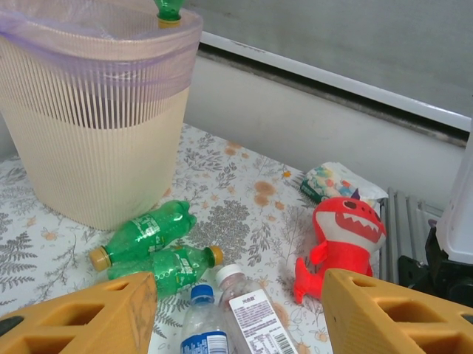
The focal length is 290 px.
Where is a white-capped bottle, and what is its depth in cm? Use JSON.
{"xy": [255, 330], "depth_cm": 34.9}
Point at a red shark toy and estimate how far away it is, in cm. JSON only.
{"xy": [350, 231], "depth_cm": 45.9}
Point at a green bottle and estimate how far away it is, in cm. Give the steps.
Pixel: (146, 234)
Edge pixels: (91, 262), (188, 213)
Span in the image = √((188 − 91)² + (262 − 213)²) = 109 px
Actual span ≈ 15.1 cm
Depth = focal length × actual span / span in the image = 290 × 15.1 / 109 = 40.2 cm
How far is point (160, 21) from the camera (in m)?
0.412
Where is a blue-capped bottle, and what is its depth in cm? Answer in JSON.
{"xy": [204, 335], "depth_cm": 32.1}
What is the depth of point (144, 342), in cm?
8.5
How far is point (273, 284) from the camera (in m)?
0.451
